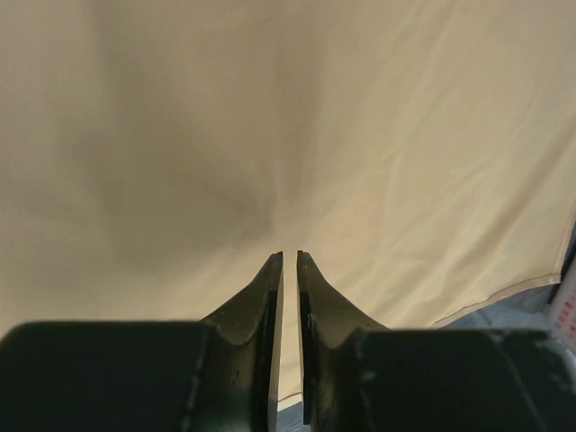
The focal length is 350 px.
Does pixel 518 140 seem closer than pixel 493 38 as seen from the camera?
No

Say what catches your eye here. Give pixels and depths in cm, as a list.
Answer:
- plain peach-orange cloth napkin (271, 118): 14.0 cm

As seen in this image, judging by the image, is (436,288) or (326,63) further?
(436,288)

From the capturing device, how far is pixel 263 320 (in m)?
0.08

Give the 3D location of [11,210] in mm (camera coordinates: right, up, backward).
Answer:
(-89, 2, -111)

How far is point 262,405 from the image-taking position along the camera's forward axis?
3.24 inches

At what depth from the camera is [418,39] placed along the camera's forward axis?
15.9cm

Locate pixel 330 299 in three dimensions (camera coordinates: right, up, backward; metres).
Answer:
(0.010, -0.022, -0.097)

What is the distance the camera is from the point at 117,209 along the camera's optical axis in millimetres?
126

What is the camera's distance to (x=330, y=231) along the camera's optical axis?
7.27 inches

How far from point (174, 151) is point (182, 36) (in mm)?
38

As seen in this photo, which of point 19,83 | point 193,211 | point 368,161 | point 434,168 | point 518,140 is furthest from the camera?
point 518,140

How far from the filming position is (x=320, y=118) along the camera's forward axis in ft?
0.50

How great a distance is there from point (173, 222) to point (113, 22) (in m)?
0.07

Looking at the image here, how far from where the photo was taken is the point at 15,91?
99mm

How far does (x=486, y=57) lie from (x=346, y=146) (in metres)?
0.10

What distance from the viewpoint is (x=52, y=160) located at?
0.11 m

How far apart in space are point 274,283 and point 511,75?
190mm
